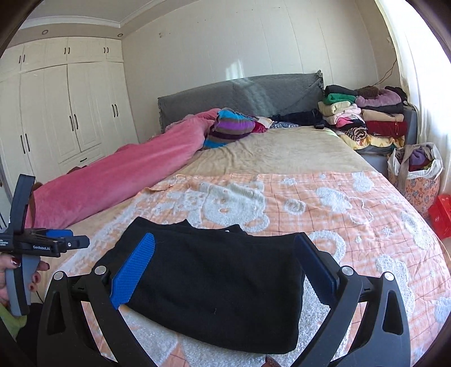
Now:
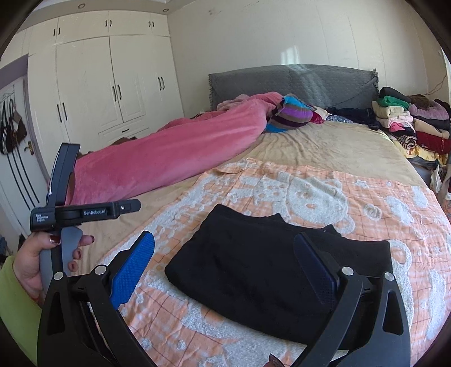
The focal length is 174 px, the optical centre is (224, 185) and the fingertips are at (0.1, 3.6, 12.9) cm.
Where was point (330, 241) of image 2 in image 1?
[231, 239]
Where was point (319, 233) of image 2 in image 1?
[220, 233]
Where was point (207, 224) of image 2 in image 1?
[125, 233]
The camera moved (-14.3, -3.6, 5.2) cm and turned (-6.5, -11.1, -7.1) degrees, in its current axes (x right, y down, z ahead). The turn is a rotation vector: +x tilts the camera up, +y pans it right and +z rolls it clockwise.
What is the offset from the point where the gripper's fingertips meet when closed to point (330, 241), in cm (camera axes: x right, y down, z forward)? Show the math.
In image 1: (231, 239)
Lens distortion: too large to triangulate
Depth by eye ≈ 28.1 cm
Right of the camera ≈ 20.8 cm
Down from the camera ≈ 10.9 cm
From the fingertips = (right, down, depth) - fingertips = (20.8, 10.9, 28.1) - (0.1, 3.6, 12.9) = (20.7, 7.3, 15.2) cm
Between the fingers? no
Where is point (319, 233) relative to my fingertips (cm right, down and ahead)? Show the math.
In image 1: (220, 233)
Lens distortion: too large to triangulate
Depth by eye ≈ 29.9 cm
Right of the camera ≈ 19.1 cm
Down from the camera ≈ 9.5 cm
From the fingertips = (right, down, depth) - fingertips = (19.1, 9.5, 29.9) - (0.1, 3.6, 12.9) = (19.0, 5.9, 17.0) cm
Between the fingers? no
